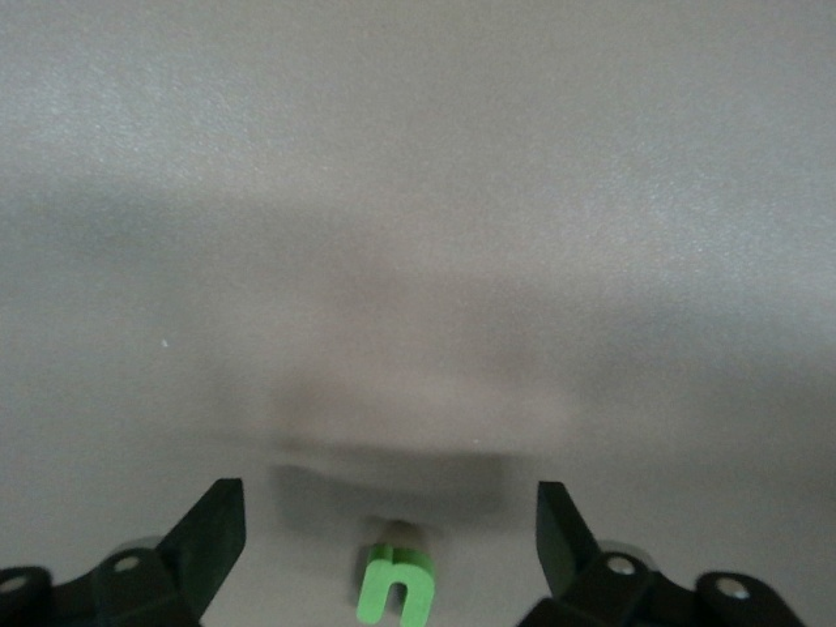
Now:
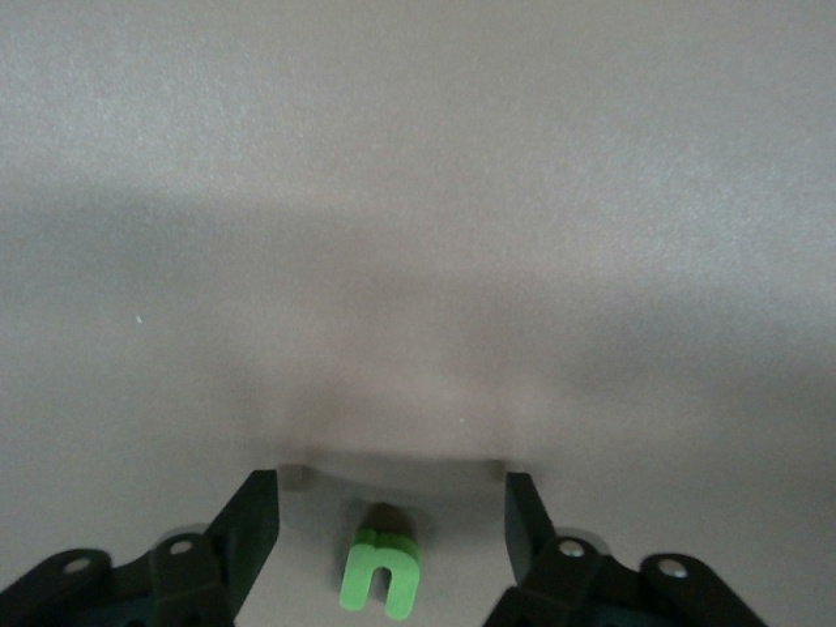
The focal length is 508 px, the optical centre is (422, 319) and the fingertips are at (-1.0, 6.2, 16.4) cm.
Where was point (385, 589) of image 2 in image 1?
[400, 603]
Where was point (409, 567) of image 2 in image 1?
[424, 582]
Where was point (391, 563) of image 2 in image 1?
[407, 578]
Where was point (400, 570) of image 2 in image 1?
[416, 584]
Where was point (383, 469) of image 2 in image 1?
[390, 471]
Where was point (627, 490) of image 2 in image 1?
[641, 493]
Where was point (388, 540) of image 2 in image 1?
[404, 555]
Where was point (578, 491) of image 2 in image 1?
[584, 492]
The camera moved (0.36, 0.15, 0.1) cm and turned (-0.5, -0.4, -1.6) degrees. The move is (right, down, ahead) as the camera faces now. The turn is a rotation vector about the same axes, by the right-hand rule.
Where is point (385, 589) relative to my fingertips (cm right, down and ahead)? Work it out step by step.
In image 1: (400, 603)
Lens distortion: small
Without the rotation = (400, 603) rotated by (0.5, 0.4, 1.6) degrees = (396, 596)
Shift in x = 396 - 385 = 11 px
Pixels from centre = 396 - 422 = -26 px
Depth = (focal length · move right - pixels from centre · move ahead) / shift = (508 · 0.36 - (-26) · 0.1) / 11 = (182.88 - (-2.6)) / 11 = 185.48 / 11 = 16.9 cm
Right of the camera = (x - centre x) · depth / focal length = (385 - 422) · 16.9 / 508 = -1.2 cm
Down from the camera = (y - centre y) · depth / focal length = (589 - 319) · 16.9 / 508 = 9.0 cm
Offset = (right, down, depth) - fingertips = (-1.2, 9.0, 16.9) - (-1.0, 6.2, 16.4) = (-0.2, 2.8, 0.5) cm
Between the fingers? no
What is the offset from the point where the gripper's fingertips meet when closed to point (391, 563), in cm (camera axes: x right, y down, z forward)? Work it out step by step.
In image 1: (407, 578)
Lens distortion: small
Without the rotation = (407, 578) rotated by (0.5, 0.4, 1.6) degrees = (403, 572)
Shift in x = 403 - 391 = 12 px
Pixels from centre = 403 - 422 = -19 px
Depth = (focal length · move right - pixels from centre · move ahead) / shift = (508 · 0.36 - (-19) · 0.1) / 12 = (182.88 - (-1.9)) / 12 = 184.78 / 12 = 15.4 cm
Right of the camera = (x - centre x) · depth / focal length = (391 - 422) · 15.4 / 508 = -0.9 cm
Down from the camera = (y - centre y) · depth / focal length = (563 - 319) · 15.4 / 508 = 7.4 cm
Offset = (right, down, depth) - fingertips = (-0.9, 7.4, 15.4) - (-1.0, 6.2, 16.4) = (0.1, 1.2, -1.0) cm
Between the fingers? maybe
